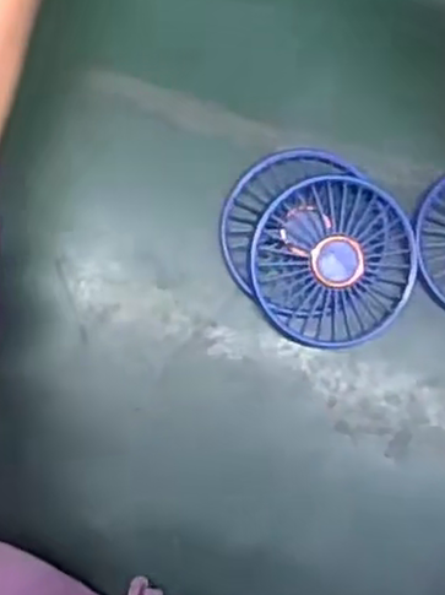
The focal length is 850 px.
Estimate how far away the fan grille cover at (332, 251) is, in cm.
44.7
